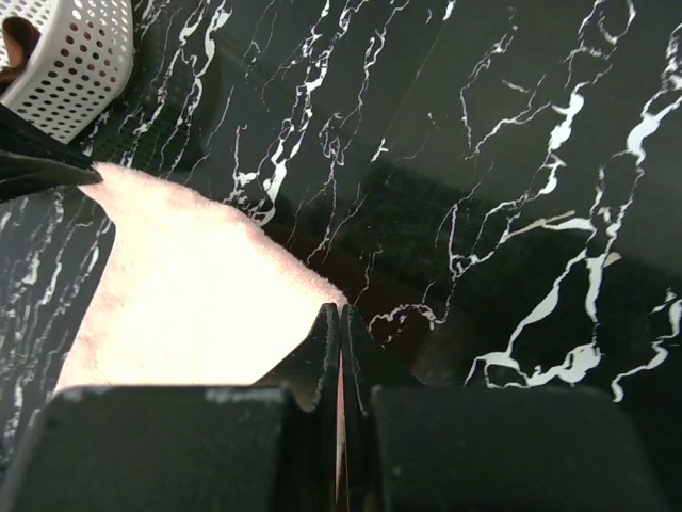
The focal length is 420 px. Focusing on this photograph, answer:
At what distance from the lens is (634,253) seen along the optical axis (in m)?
0.183

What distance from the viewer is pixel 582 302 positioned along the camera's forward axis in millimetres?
191

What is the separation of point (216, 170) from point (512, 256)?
0.239 metres

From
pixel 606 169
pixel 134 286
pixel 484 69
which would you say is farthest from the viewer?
pixel 134 286

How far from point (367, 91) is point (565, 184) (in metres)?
0.138

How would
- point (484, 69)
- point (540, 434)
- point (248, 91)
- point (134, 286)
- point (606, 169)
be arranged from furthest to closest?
point (134, 286) → point (248, 91) → point (484, 69) → point (606, 169) → point (540, 434)

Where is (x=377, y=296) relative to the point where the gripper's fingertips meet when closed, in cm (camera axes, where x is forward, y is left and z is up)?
(9.7, -2.1, -0.1)

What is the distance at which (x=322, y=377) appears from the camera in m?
0.084

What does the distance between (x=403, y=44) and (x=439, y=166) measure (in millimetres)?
89

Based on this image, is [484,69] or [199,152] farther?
[199,152]

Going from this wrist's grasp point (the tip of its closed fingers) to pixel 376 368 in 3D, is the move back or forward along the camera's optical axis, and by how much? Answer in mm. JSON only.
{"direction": "back", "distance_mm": 61}

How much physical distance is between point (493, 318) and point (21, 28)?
0.448 m

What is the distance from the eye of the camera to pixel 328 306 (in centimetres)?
14.5

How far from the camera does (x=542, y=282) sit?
7.91 inches

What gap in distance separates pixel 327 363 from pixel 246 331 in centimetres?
20.3

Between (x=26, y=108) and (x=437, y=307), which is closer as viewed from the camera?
(x=437, y=307)

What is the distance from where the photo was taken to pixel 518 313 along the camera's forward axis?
205 mm

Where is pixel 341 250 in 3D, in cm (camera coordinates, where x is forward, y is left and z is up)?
(26.4, 0.2, 0.7)

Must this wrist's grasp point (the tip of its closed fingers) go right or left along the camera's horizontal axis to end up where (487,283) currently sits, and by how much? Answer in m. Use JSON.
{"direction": "right", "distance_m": 0.075}

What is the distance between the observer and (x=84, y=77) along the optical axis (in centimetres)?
39.2

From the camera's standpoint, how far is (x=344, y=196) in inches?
10.59

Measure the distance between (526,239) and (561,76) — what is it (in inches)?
3.38

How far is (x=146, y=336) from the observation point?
13.69 inches

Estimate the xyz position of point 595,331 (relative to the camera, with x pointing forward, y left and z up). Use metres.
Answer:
(0.187, -0.113, -0.032)

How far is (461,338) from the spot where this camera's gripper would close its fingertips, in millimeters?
95

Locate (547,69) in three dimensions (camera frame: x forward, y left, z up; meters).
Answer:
(0.215, -0.105, 0.099)
